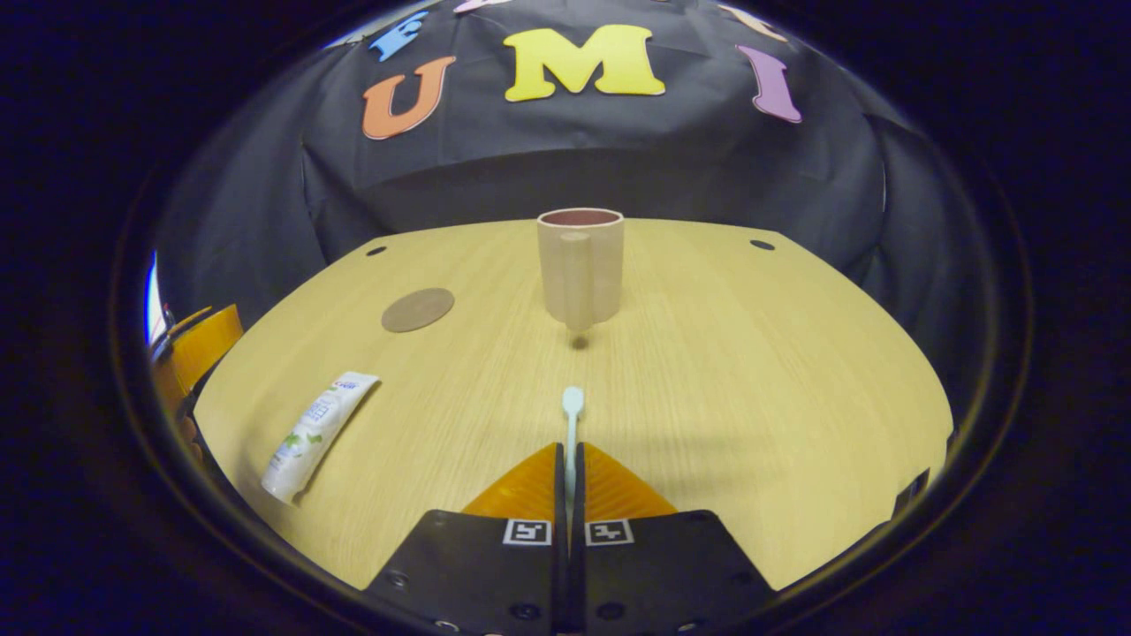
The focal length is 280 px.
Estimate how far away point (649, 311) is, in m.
0.267
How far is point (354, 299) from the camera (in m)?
0.320
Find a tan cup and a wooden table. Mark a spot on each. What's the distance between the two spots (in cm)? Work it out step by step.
Tan cup: pixel (580, 265), depth ≈ 19.0 cm
Wooden table: pixel (724, 353), depth ≈ 21.0 cm
Gap across the image ≈ 14.2 cm
Depth gap = 21.0 - 19.0 = 2.0 cm
Total distance = √(gap across the image² + depth gap²) = √(14.2² + 2.0²) = 14.3 cm
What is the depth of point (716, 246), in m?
0.419
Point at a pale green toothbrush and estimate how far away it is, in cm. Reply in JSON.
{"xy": [572, 415], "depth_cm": 16.1}
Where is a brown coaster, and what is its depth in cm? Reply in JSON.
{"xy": [418, 309], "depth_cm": 28.4}
